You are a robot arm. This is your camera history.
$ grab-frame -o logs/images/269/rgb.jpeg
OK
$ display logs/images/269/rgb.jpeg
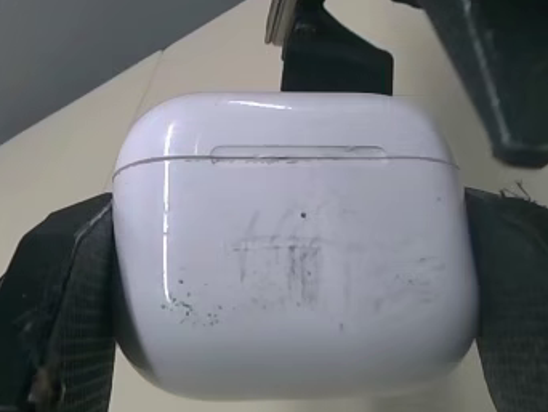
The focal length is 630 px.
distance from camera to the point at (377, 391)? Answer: 8.8 cm
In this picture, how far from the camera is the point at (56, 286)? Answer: 7.0 cm
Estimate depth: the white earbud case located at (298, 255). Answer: 8.3 cm
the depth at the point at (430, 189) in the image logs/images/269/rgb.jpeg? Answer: 9.0 cm
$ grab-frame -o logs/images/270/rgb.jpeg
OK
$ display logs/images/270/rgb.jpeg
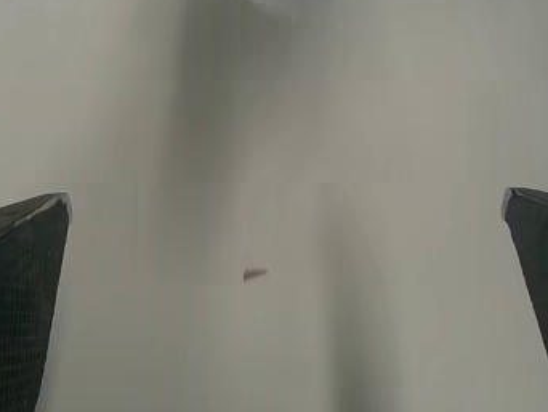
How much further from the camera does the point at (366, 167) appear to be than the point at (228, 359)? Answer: 3.9 cm
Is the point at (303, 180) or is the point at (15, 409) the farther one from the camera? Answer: the point at (303, 180)
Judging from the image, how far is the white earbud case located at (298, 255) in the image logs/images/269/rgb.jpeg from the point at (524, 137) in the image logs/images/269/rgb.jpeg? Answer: 3.1 cm
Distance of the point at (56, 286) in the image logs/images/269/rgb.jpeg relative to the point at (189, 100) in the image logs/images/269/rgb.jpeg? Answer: 3.5 cm
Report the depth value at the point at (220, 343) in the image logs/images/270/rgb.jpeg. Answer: 16.6 cm
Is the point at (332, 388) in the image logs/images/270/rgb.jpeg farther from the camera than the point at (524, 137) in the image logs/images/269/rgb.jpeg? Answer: yep
